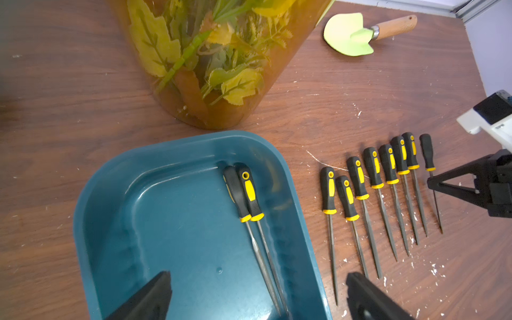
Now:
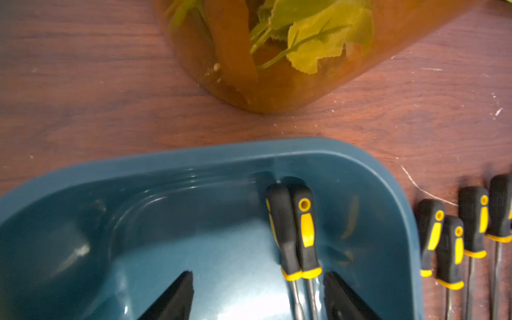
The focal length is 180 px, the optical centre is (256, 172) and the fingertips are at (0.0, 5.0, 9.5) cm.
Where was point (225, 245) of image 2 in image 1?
[202, 209]
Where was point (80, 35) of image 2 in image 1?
[104, 99]
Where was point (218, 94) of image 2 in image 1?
[187, 122]
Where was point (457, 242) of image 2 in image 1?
[347, 190]
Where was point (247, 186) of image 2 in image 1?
[212, 170]
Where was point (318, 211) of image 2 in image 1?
[256, 180]
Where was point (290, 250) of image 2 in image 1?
[240, 201]
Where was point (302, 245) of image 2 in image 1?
[248, 200]
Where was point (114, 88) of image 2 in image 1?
[125, 125]
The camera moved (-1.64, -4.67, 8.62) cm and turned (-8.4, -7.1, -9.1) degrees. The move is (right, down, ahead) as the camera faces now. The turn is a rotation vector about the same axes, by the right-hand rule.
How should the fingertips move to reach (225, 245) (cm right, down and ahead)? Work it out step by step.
In image 1: (202, 209)
Lens distortion: small
Corrected for the turn = (202, 209) rotated by (8.4, 7.1, 9.1) degrees = (223, 175)
Disparity in y = 175 − 245 = -70 px
Pixels from centre = 175 − 172 = 3 px
Depth = (focal length × move down − pixels from centre × move ahead) ÷ disparity = (180 × (-4.67) − 3 × 8.62) ÷ (-70) = (-840.6 − 25.86) ÷ (-70) = -866.46 ÷ (-70) = 12.4 cm
Right of the camera ≈ -2.1 cm
Down from the camera ≈ 4.7 cm
From the fingertips = (right, down, depth) − fingertips = (-2.1, 4.7, 12.4) − (0.0, 5.0, 9.5) = (-2.1, -0.3, 2.9) cm
Between the fingers? no
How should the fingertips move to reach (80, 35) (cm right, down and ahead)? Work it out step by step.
In image 1: (104, 99)
Lens distortion: small
Corrected for the turn = (104, 99) rotated by (8.4, 7.1, 9.1) degrees = (143, 53)
Disparity in x = 143 − 80 = 63 px
Pixels from centre = 143 − 256 = -113 px
Depth = (focal length × move right − pixels from centre × move ahead) ÷ disparity = (180 × (-1.64) − (-113) × 8.62) ÷ 63 = (-295.2 − (-974.06)) ÷ 63 = 678.86 ÷ 63 = 10.8 cm
Right of the camera ≈ -10.5 cm
Down from the camera ≈ -7.7 cm
From the fingertips = (right, down, depth) − fingertips = (-10.5, -7.7, 10.8) − (0.0, 5.0, 9.5) = (-10.5, -12.7, 1.3) cm
Between the fingers? no
